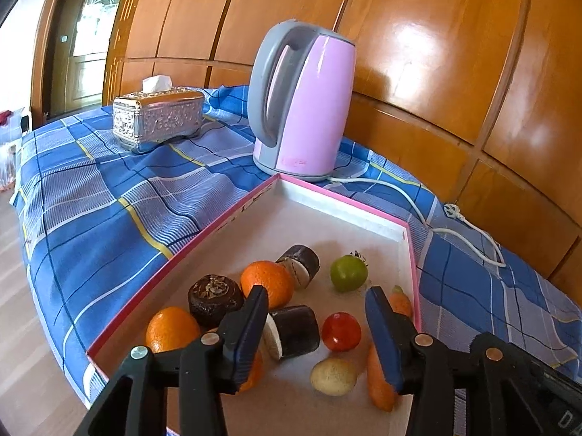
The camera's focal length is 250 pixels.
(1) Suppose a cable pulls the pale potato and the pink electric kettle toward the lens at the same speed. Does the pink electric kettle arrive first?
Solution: no
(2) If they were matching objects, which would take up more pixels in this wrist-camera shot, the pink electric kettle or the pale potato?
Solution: the pale potato
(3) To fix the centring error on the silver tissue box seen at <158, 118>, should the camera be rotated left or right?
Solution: left
